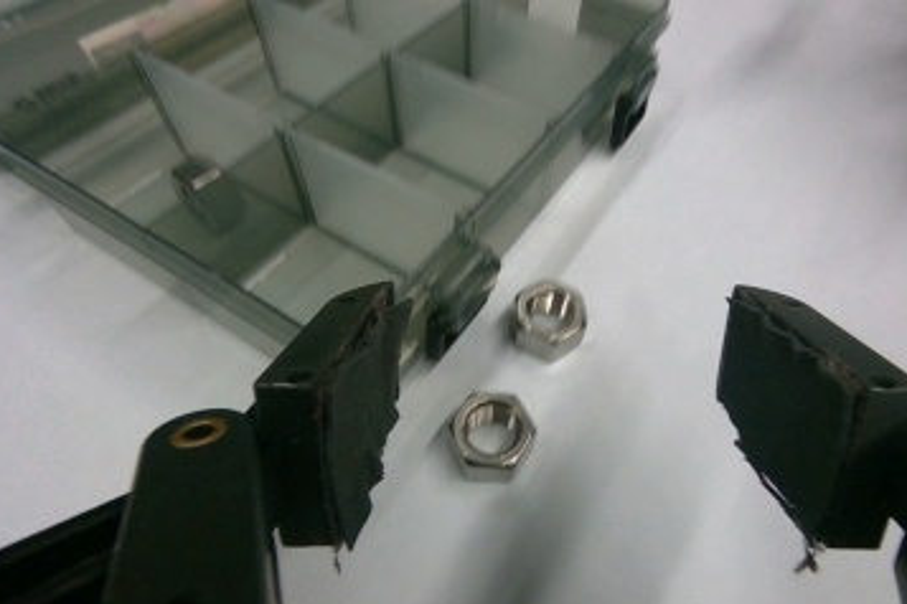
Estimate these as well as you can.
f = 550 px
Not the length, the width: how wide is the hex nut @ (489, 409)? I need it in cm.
~2.1 cm.

